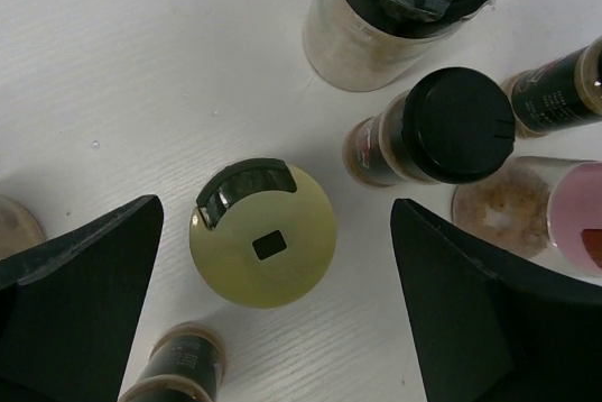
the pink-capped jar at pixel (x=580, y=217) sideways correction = 112 mm right
